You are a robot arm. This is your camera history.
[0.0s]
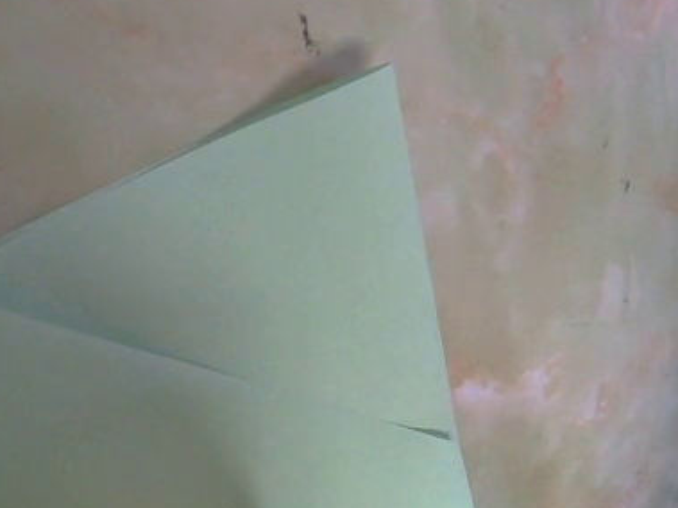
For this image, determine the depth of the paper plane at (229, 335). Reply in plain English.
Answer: 8.4 centimetres, roughly.
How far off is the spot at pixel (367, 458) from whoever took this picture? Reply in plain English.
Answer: The depth is 10.6 centimetres.
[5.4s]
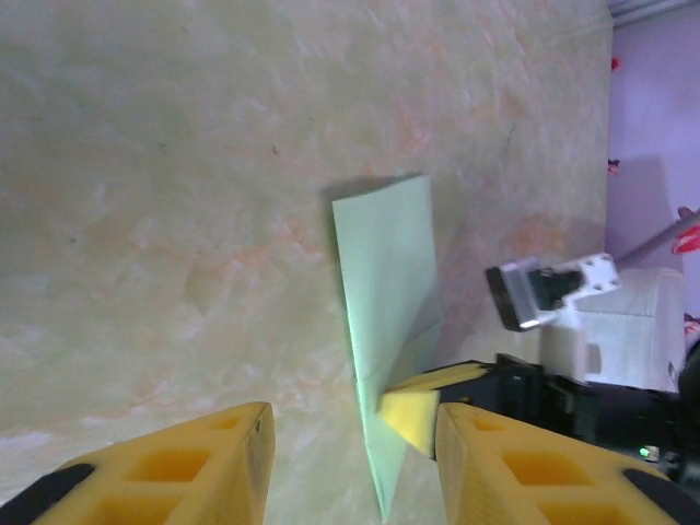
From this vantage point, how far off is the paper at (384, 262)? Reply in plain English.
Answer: Roughly 26.1 centimetres.
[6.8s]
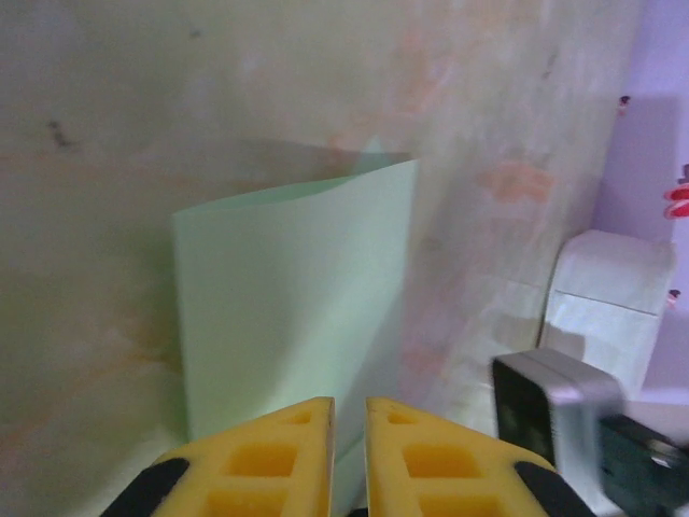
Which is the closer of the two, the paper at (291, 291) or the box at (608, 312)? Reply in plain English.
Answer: The paper is nearer.
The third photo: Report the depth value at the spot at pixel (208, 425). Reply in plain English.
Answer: The spot at pixel (208, 425) sits about 9.8 centimetres away.
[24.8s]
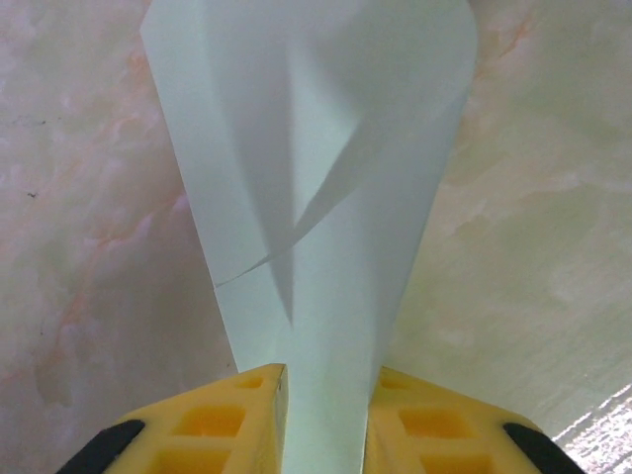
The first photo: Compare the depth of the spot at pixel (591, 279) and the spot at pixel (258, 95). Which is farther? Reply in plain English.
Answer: I'd go with the spot at pixel (591, 279).
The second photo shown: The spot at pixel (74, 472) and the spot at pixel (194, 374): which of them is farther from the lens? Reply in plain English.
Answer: The spot at pixel (194, 374) is further.
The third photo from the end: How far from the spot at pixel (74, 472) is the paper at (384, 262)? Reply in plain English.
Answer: My estimate is 21.0 centimetres.
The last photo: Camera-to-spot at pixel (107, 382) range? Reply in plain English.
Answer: 13.2 centimetres.
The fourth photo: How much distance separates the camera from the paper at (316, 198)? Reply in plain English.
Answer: It's about 11.6 centimetres away.
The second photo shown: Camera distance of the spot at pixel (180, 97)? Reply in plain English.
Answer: The camera is 16.6 centimetres from the spot at pixel (180, 97).
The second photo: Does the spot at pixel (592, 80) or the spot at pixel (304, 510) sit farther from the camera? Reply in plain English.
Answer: The spot at pixel (592, 80) is further.
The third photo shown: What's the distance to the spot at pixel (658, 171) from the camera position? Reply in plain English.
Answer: Roughly 56.1 centimetres.
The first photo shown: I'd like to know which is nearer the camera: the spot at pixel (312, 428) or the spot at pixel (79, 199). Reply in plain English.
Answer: I'd say the spot at pixel (79, 199).
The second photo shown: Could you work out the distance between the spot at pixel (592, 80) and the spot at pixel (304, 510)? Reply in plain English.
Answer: Best guess: 65.1 centimetres.
